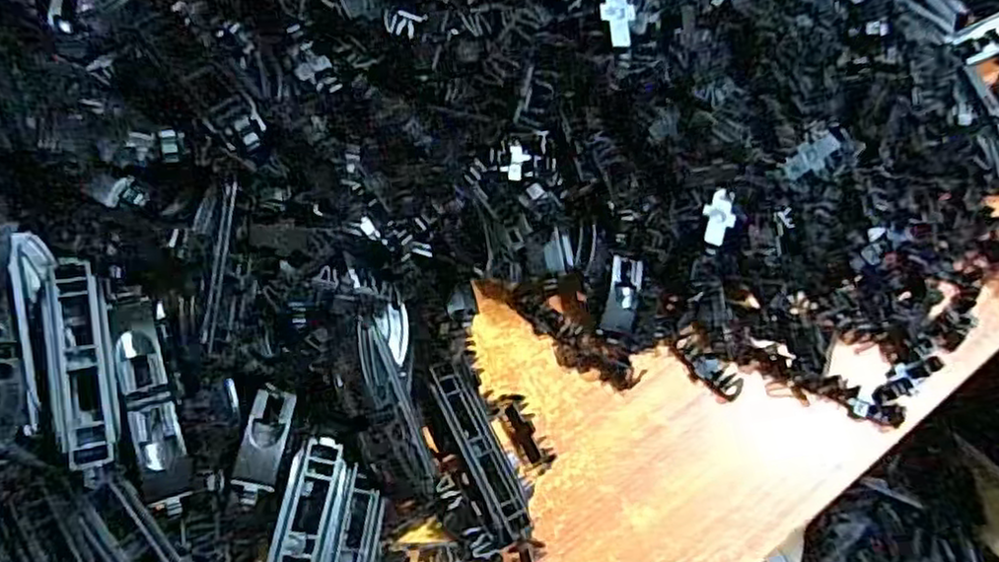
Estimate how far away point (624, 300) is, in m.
0.304
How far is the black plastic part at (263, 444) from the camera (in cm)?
25.8
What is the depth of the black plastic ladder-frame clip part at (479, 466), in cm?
27.6
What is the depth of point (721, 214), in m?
0.296
